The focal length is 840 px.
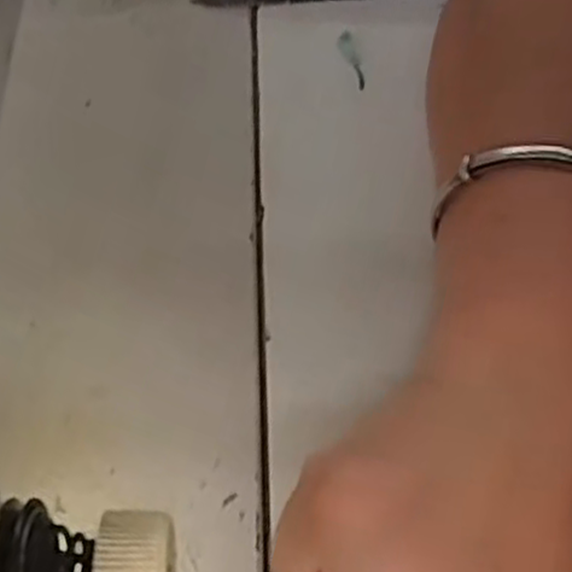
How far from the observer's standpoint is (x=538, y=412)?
0.694ft

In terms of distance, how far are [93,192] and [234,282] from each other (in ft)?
0.214

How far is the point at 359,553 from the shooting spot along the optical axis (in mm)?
186

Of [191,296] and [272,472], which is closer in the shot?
[272,472]

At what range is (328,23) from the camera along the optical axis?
34.2cm

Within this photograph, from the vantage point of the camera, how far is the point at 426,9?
0.345m

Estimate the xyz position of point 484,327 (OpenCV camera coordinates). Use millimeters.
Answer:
(53, 11, 226)

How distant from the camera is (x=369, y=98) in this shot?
325mm

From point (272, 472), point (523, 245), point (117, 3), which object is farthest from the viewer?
point (117, 3)

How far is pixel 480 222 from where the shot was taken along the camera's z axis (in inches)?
9.70

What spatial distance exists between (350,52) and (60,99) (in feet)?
0.375

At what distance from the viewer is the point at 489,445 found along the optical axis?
206mm

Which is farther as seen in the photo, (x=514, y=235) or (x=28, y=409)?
(x=28, y=409)

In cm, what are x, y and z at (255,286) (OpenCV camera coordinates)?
(-1.1, 0.0, 30.0)

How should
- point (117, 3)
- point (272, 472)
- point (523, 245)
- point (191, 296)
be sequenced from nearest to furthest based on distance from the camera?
point (523, 245) < point (272, 472) < point (191, 296) < point (117, 3)

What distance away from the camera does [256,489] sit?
0.270 meters

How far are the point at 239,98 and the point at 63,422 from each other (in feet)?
0.460

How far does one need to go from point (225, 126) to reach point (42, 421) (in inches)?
5.13

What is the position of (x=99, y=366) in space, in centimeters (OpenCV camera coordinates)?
(-6.4, 2.8, 28.5)

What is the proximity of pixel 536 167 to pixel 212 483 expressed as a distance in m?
0.139

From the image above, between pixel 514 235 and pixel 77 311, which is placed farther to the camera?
pixel 77 311

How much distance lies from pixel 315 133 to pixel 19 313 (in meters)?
0.128

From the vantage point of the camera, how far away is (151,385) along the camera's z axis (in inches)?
11.16
